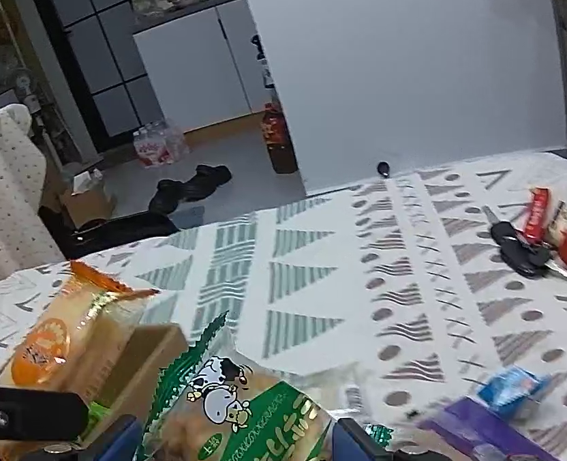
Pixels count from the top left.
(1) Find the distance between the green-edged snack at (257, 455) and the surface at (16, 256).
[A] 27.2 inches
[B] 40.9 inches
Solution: B
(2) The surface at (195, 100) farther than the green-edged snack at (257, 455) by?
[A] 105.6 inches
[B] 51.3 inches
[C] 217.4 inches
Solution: A
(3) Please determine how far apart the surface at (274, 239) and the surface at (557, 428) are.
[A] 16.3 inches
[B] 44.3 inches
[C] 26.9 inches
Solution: A
